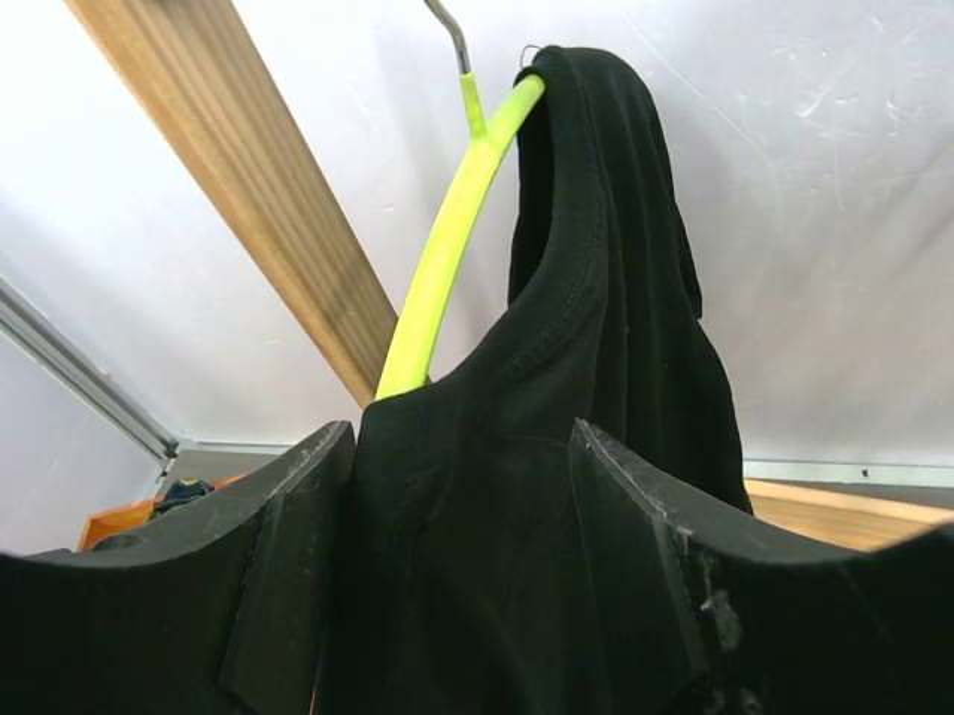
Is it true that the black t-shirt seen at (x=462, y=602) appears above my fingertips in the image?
no
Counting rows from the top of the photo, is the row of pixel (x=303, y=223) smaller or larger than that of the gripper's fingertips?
smaller
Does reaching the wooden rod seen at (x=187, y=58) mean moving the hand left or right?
left
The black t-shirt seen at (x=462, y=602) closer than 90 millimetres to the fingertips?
yes
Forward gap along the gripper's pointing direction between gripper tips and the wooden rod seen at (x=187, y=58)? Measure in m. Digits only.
0.108
